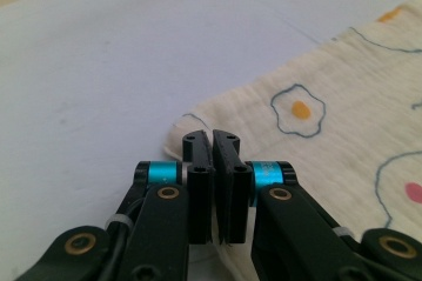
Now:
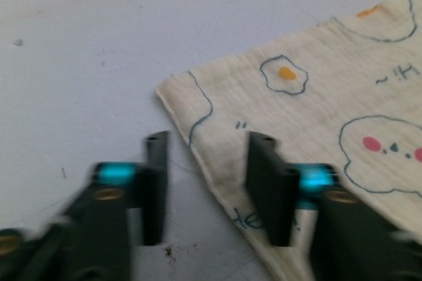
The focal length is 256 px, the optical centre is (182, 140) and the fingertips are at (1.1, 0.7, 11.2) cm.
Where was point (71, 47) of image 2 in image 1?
[30, 103]
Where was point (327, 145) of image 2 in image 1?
[362, 196]
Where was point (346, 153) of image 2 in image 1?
[385, 206]
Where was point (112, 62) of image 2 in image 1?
[74, 119]
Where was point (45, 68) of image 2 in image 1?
[1, 134]
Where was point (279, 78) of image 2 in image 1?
[292, 115]
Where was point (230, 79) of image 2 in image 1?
[238, 119]
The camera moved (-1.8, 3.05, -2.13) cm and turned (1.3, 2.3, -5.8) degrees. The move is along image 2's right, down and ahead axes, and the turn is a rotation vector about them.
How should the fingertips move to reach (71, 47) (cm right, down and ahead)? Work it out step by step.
Same point in image 1: (30, 103)
Lens distortion: small
Corrected for the turn = (30, 103) rotated by (-1.3, -2.3, 5.8) degrees = (21, 92)
Shift in x = 21 - 71 = -50 px
Pixels from centre = 21 - 182 = -161 px
Depth = (focal length * move right - pixels from centre * move ahead) / shift = (256 * (-1.8) - (-161) * (-2.13)) / (-50) = (-460.8 - 342.93) / (-50) = -803.73 / (-50) = 16.1 cm
Right of the camera = (x - centre x) * depth / focal length = (71 - 182) * 16.1 / 256 = -7.0 cm
Down from the camera = (y - centre y) * depth / focal length = (47 - 140) * 16.1 / 256 = -5.8 cm
From the fingertips = (right, down, depth) - fingertips = (-7.0, -5.8, 16.1) - (1.1, 0.7, 11.2) = (-8.1, -6.5, 4.9) cm
Between the fingers? no
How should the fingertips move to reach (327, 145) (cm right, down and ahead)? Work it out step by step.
Same point in image 1: (362, 196)
Lens distortion: small
Corrected for the turn = (362, 196) rotated by (-1.3, -2.3, 5.8) degrees = (341, 218)
Shift in y = 218 - 145 = 73 px
Pixels from centre = 218 - 140 = 78 px
Depth = (focal length * move down - pixels from centre * move ahead) / shift = (256 * 3.05 - 78 * (-2.13)) / 73 = (780.8 - (-166.14)) / 73 = 946.94 / 73 = 13.0 cm
Right of the camera = (x - centre x) * depth / focal length = (327 - 182) * 13.0 / 256 = 7.4 cm
Down from the camera = (y - centre y) * depth / focal length = (145 - 140) * 13.0 / 256 = 0.3 cm
From the fingertips = (right, down, depth) - fingertips = (7.4, 0.3, 13.0) - (1.1, 0.7, 11.2) = (6.3, -0.4, 1.8) cm
Between the fingers? no
